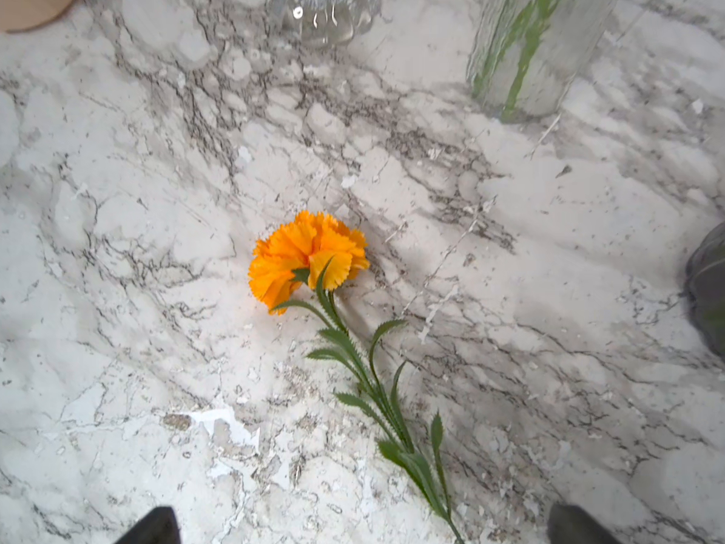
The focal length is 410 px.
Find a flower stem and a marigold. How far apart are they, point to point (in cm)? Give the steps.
Flower stem: pixel (446, 518), depth ~ 21.9 cm
Marigold: pixel (316, 242), depth ~ 23.4 cm
Difference in the image plane ~ 15.7 cm
Depth difference = 23.4 - 21.9 = 1.5 cm
Total distance = sqrt(difference in the image plane**2 + depth difference**2) = sqrt(15.7**2 + 1.5**2) = 15.8 cm
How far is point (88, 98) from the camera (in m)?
0.32
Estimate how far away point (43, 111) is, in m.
0.32
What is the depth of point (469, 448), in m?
0.24
